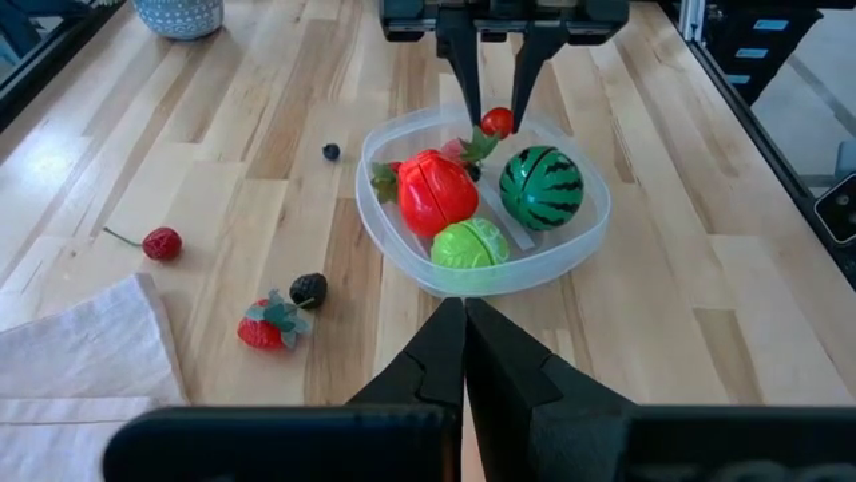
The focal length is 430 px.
[request] Turning the camera which way, left or right, would succeed in moving the strawberry at <268, 326> toward the centre of the frame?
[reply] Left
[request] Using only one horizontal arrow key, which one, left or right, walks a crosshair from the cherry at <162, 241> onto the blackberry?
[reply] Right
[request] If the column index for the cherry at <162, 241> were accidentally copied from the blueberry, would it be too small or too large, with columns numbered left to right?
[reply] Too large
[request] From the middle of the image, which direction, left or right, should a sideways sweep go so that it meets the strawberry at <268, 326> on its way to the border?
[reply] Left
